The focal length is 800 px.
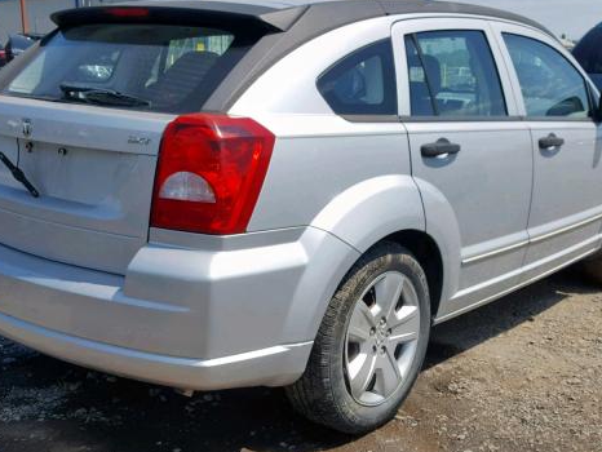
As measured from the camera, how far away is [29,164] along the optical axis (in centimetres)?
302

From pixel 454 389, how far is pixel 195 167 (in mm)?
1894

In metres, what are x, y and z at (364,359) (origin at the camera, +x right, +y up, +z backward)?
(0.26, -0.54, -3.21)

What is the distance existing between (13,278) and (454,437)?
1.89 meters

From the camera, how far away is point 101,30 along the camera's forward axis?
3.32 m

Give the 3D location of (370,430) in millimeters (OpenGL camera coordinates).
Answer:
(286, -848, -3311)

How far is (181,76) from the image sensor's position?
2.91 metres

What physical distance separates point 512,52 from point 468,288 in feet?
4.19

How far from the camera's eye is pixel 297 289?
2.77 m

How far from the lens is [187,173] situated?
2.63 meters

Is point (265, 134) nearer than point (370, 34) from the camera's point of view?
Yes

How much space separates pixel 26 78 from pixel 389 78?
5.00 ft

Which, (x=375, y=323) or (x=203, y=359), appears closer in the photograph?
(x=203, y=359)

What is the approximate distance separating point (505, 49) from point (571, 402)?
5.78 ft

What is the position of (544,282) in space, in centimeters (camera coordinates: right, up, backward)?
(173, -40, -569)

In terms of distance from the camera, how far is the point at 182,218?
2643 mm

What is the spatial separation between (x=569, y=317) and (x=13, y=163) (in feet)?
11.3

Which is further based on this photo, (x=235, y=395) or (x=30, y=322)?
(x=235, y=395)

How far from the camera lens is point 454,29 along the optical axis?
3764mm

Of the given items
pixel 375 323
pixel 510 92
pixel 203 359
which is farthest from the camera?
pixel 510 92

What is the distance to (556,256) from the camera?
4.50 m

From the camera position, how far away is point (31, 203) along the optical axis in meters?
3.00

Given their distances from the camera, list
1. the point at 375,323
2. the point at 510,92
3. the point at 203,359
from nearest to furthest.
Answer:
the point at 203,359, the point at 375,323, the point at 510,92
